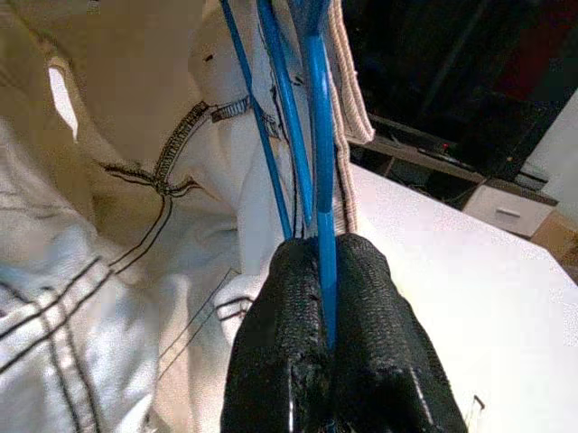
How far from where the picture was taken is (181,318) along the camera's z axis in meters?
0.181

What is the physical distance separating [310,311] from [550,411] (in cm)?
32.4

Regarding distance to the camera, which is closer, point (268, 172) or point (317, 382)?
point (317, 382)

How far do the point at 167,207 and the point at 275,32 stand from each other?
0.158 m

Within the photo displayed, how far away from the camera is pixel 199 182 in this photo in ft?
0.720

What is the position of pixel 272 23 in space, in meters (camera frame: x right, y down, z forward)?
(-0.004, -0.053, 0.102)

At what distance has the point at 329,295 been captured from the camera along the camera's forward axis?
7.2cm

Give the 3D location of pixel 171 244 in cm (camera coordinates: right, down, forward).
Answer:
(-7.2, 2.0, 22.7)

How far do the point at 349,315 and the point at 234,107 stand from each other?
0.137m

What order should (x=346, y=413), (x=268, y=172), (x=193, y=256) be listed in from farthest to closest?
(x=193, y=256), (x=268, y=172), (x=346, y=413)

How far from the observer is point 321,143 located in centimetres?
7.4

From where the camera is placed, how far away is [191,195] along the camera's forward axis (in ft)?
0.744

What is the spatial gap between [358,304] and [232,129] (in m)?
0.138

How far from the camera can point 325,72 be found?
72mm

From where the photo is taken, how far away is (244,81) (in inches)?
6.51

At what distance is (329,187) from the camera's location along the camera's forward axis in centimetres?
7.7

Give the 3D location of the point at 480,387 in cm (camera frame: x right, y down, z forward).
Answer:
(14.9, 13.4, 27.8)

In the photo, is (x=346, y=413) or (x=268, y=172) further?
(x=268, y=172)

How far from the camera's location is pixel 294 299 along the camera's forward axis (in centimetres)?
6.7

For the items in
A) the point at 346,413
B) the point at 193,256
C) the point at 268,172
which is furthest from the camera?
the point at 193,256

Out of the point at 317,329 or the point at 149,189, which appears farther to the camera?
the point at 149,189
